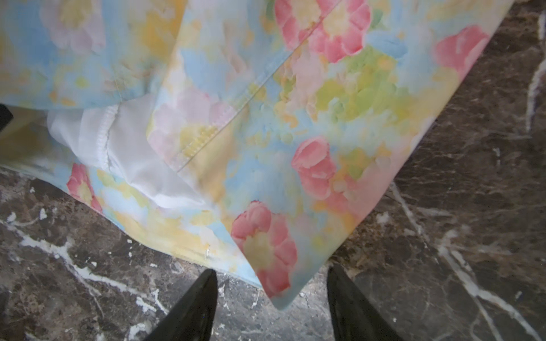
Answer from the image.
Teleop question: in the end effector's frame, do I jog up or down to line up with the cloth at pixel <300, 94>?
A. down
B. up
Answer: B.
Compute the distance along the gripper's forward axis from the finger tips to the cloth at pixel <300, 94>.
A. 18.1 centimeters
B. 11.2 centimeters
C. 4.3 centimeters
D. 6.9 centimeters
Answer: D.
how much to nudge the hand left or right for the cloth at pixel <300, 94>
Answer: right by 1.7 centimeters
